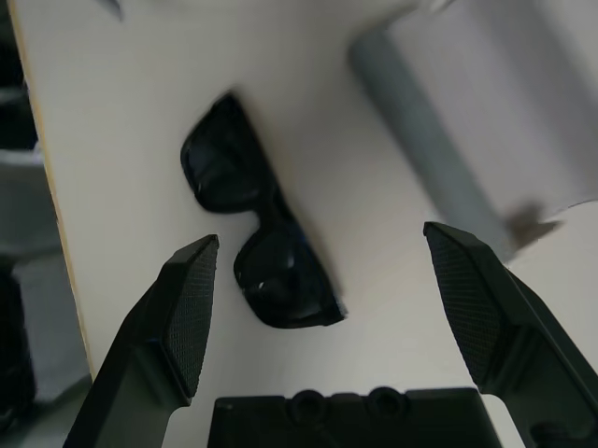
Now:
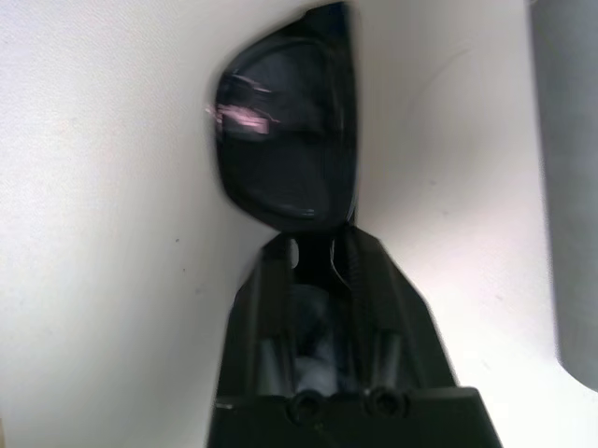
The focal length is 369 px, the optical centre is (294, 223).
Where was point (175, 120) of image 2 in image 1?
[169, 171]
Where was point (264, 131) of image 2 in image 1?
[214, 159]
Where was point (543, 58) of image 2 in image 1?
[360, 80]
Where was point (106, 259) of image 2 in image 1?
[147, 260]
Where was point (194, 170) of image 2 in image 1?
[186, 195]
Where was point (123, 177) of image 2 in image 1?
[148, 210]
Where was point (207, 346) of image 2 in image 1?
[219, 301]
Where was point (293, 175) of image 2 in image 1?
[235, 176]
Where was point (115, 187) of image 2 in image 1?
[144, 216]
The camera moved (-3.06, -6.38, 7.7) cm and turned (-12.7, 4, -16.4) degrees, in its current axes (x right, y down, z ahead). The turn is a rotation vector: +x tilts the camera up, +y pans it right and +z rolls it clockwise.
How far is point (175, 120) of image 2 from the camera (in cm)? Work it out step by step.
Match in image 1: (169, 171)
Lens distortion: small
Corrected for the turn = (169, 171) rotated by (12.7, -4, 16.4) degrees = (164, 40)
Parallax in y = 40 − 120 = -80 px
Pixels from centre = 40 − 223 = -183 px
Depth = (focal length × move down − pixels from centre × move ahead) ÷ parallax = (369 × (-6.38) − (-183) × 7.7) ÷ (-80) = (-2354.22 − (-1409.1)) ÷ (-80) = -945.12 ÷ (-80) = 11.8 cm
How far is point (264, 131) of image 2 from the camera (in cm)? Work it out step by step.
Match in image 1: (214, 159)
Lens distortion: small
Corrected for the turn = (214, 159) rotated by (12.7, -4, 16.4) degrees = (216, 43)
Parallax in y = 43 − 131 = -88 px
Pixels from centre = 43 − 223 = -180 px
Depth = (focal length × move down − pixels from centre × move ahead) ÷ parallax = (369 × (-6.38) − (-180) × 7.7) ÷ (-88) = (-2354.22 − (-1386)) ÷ (-88) = -968.22 ÷ (-88) = 11.0 cm
